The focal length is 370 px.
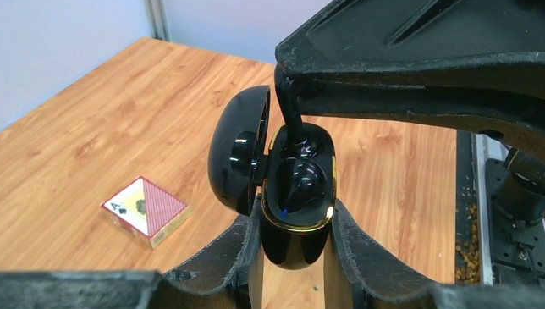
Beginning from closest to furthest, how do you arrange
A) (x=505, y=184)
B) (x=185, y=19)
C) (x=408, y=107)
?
(x=408, y=107)
(x=505, y=184)
(x=185, y=19)

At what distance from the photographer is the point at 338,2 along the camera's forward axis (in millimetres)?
120

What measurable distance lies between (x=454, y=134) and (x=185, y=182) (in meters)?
0.457

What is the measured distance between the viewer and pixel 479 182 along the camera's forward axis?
1.752 ft

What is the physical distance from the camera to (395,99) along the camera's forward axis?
12.8 cm

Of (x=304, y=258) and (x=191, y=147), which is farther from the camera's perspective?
(x=191, y=147)

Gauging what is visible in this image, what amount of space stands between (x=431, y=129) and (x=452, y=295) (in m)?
0.656

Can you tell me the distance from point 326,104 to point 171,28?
86.1 centimetres

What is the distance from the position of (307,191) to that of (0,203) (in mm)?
544

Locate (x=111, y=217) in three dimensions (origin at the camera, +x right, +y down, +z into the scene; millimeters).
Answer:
(-203, 81, 477)

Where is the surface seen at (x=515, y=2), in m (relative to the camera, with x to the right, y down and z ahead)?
(0.074, -0.046, 0.106)

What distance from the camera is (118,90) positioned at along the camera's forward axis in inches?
27.86

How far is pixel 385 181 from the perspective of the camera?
1.761 ft

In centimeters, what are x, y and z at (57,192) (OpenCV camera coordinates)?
(-29.3, 5.2, 52.0)

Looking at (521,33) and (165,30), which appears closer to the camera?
(521,33)

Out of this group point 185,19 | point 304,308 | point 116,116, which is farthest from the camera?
point 185,19

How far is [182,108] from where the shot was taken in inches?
26.29

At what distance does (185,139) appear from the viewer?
0.607m

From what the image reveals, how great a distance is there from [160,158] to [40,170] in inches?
6.57

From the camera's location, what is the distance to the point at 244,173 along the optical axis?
10.0 centimetres

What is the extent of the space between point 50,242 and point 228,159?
45.5 cm

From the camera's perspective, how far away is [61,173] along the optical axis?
54.6cm

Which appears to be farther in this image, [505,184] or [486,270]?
[505,184]
